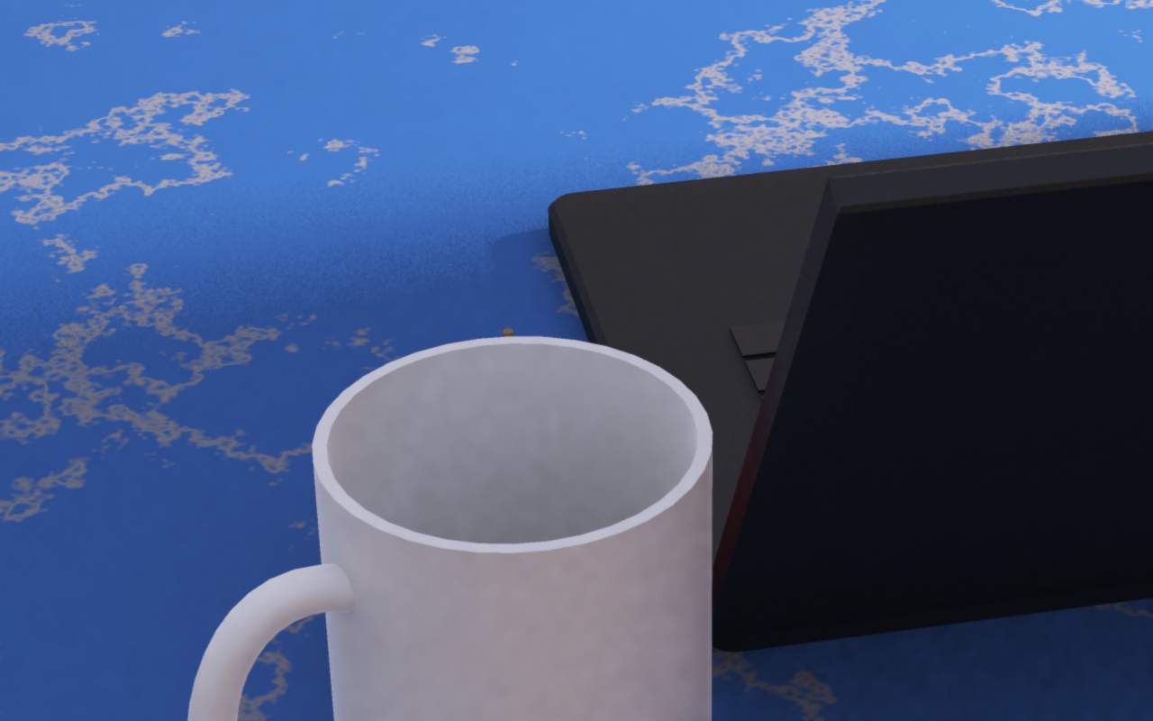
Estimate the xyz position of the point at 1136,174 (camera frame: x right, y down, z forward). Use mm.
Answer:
(104, -35, 549)

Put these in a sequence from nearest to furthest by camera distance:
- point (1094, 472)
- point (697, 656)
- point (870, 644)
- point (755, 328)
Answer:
point (697, 656), point (1094, 472), point (870, 644), point (755, 328)

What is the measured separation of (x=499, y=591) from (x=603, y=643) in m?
0.03

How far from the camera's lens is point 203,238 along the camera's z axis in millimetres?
921

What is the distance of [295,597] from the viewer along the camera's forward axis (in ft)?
1.94

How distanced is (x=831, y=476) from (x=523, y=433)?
69 millimetres

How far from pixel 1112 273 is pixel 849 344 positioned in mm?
53

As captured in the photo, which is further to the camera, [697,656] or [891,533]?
[891,533]

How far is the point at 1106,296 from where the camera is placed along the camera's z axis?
0.59 metres

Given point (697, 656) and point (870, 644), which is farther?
point (870, 644)

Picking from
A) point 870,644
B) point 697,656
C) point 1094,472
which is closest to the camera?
point 697,656

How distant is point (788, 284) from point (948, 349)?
26.5cm

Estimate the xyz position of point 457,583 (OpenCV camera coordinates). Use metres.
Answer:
(-0.023, 0.044, 0.579)

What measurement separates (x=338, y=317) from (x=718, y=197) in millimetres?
125

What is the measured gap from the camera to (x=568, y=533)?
26.22 inches

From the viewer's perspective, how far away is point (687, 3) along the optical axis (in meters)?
1.06

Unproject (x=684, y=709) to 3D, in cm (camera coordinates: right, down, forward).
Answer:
(2.2, 7.3, 61.7)

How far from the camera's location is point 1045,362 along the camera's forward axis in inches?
24.18

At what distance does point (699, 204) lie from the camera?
0.91 m

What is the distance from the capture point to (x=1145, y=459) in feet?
2.20

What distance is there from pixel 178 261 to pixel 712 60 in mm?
217

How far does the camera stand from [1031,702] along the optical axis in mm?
712
